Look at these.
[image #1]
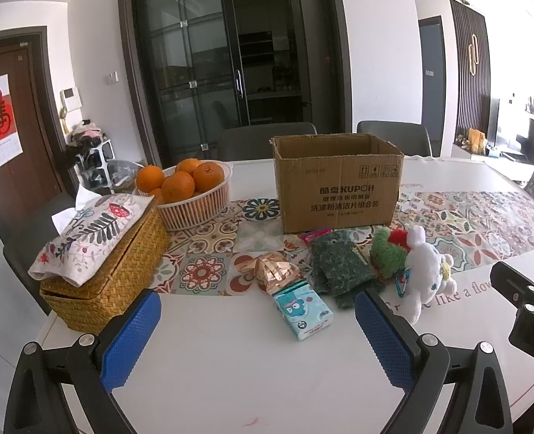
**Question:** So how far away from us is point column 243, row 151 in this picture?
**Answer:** 83.2 cm

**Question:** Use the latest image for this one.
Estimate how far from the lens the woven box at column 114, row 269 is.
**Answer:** 27.3 cm

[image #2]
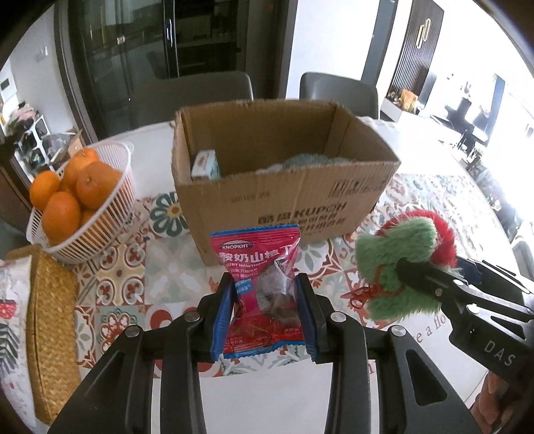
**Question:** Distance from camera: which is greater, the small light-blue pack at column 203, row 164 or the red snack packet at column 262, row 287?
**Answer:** the small light-blue pack

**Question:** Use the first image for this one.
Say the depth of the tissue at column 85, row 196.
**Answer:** 30.6 cm

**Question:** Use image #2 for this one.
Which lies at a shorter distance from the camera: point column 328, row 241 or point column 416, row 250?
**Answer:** point column 416, row 250

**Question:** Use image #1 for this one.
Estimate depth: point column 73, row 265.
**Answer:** 21.9 cm

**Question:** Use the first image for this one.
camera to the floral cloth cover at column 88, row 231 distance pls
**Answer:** 25.7 cm

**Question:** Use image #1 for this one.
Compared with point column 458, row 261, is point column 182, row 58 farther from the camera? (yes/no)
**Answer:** yes

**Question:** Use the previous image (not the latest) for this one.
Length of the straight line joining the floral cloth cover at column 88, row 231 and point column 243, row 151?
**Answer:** 64.8 cm

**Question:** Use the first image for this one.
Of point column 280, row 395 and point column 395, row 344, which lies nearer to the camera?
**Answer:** point column 395, row 344

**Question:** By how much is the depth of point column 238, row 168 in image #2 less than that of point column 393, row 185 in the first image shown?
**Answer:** 7.6 cm

